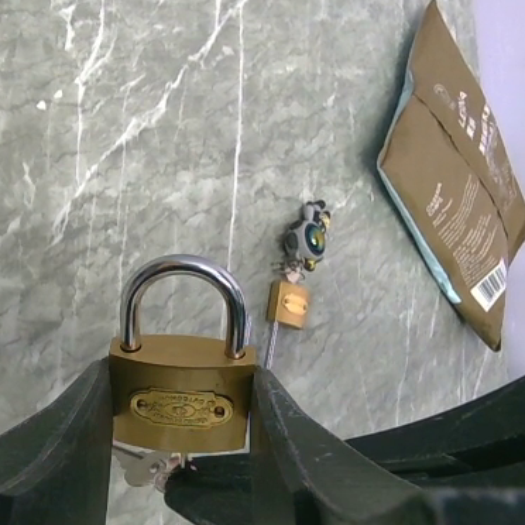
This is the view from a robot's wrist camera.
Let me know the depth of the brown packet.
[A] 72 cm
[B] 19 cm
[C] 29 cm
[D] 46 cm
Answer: [D]
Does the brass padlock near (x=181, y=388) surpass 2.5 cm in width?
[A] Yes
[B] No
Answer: [A]
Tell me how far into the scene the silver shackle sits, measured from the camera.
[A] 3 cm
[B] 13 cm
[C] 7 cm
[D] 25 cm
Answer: [B]
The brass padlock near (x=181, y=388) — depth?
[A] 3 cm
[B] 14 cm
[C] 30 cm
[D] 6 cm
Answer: [B]
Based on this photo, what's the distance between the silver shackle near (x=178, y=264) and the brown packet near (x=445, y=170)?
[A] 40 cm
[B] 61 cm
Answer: [A]
